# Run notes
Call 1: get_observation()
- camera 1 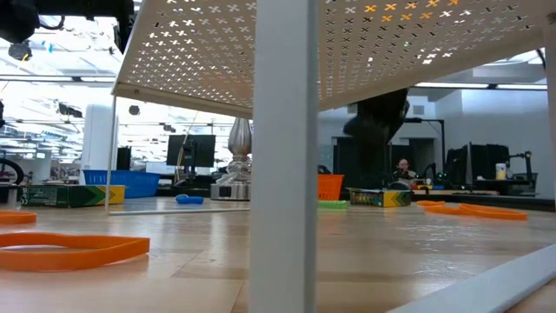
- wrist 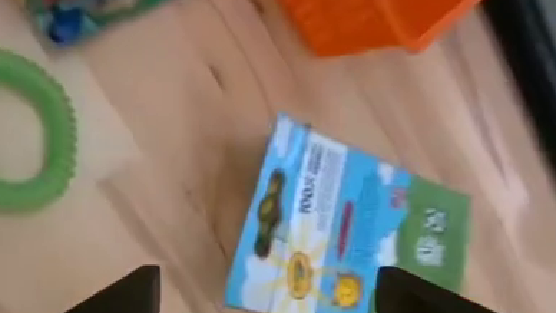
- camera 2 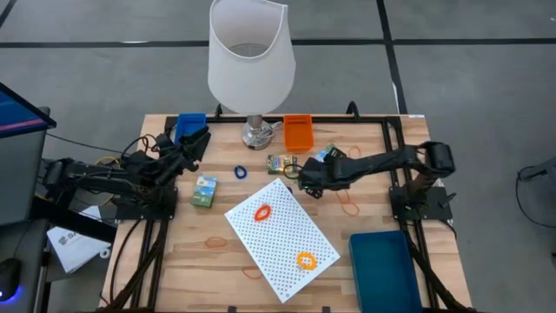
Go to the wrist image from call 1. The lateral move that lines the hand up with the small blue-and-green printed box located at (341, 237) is 3.7 centimeters right.
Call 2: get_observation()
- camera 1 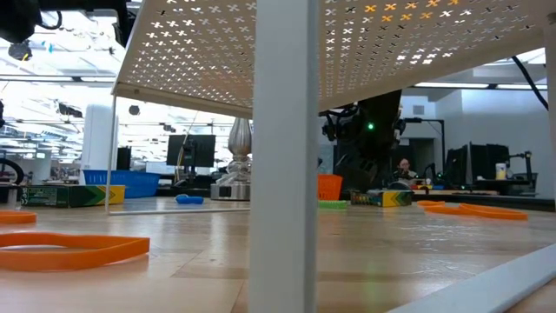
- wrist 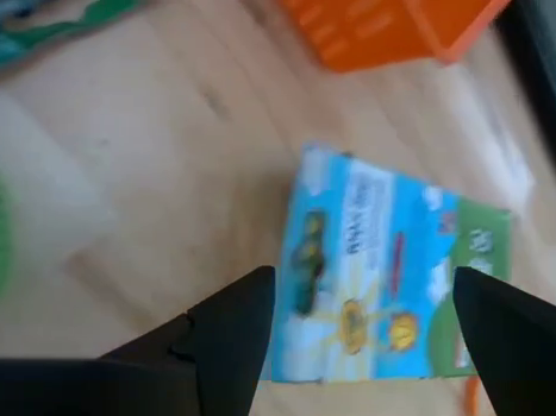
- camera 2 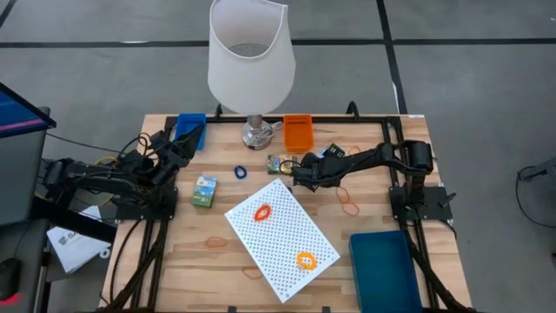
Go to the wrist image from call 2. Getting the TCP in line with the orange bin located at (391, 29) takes 0.9 centimeters right and 6.8 centimeters up.
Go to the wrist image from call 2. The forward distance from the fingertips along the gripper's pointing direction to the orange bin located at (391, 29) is 3.5 centimeters.
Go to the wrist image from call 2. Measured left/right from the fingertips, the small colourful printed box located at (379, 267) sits 0.7 centimeters right.
